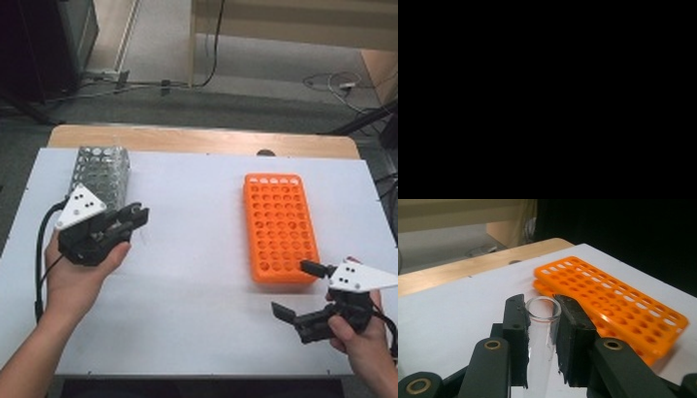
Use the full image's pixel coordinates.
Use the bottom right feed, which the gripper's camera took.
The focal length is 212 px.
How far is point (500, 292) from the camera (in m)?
0.408
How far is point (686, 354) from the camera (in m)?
0.340
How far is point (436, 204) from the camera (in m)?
1.391
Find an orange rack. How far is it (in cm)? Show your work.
Location: (624, 310)
Opposite edges: (542, 265), (673, 344)
Apparent span = √((673 − 542)² + (344 − 265)²) = 153 px
Physical span ≈ 24.5 cm
Depth = focal length × physical span / apparent span = 212 × 24.5 / 153 = 33.9 cm
